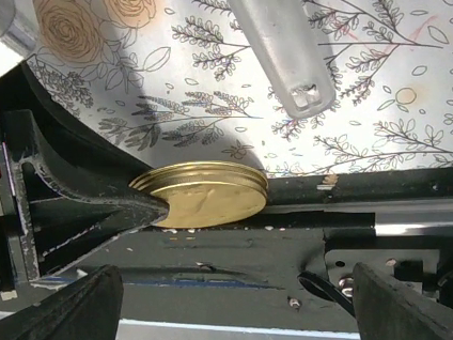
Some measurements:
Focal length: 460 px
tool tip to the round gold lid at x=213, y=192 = 5.0 in
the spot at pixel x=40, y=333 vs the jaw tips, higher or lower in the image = lower
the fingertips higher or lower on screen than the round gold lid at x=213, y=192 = lower
